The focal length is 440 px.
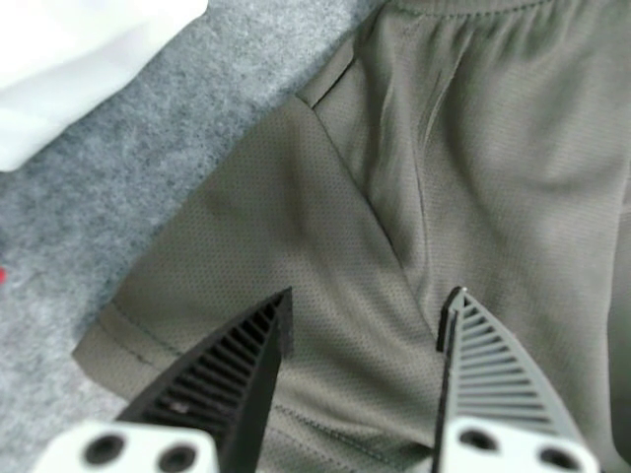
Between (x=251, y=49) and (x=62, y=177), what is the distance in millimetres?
70

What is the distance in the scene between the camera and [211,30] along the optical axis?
14.3cm

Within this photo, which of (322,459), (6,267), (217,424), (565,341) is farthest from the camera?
(565,341)

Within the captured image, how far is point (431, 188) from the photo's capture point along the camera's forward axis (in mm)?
164

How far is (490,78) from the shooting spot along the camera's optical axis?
168 millimetres

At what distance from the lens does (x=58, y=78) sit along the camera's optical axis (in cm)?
11.6

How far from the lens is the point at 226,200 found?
14.0cm

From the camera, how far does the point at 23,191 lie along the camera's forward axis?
12.4cm

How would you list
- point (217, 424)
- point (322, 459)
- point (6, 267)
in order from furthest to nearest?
point (322, 459), point (6, 267), point (217, 424)

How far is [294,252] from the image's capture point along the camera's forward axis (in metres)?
0.145

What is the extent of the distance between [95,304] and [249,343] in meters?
0.053

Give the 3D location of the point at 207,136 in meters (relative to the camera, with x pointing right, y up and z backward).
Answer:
(-0.034, 0.032, -0.140)

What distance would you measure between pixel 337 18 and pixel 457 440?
13.8 centimetres

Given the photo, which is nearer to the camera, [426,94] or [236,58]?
[236,58]

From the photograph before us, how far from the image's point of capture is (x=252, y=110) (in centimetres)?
14.5

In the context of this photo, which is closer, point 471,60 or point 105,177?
point 105,177

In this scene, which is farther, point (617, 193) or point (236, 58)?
point (617, 193)

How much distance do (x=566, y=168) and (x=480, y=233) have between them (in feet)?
0.142

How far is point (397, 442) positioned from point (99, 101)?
141mm

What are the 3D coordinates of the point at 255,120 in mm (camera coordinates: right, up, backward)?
(-19, 38, -145)

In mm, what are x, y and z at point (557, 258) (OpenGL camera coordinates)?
(90, -8, -166)

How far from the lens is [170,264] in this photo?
0.134 metres

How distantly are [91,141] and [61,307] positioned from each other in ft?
0.159
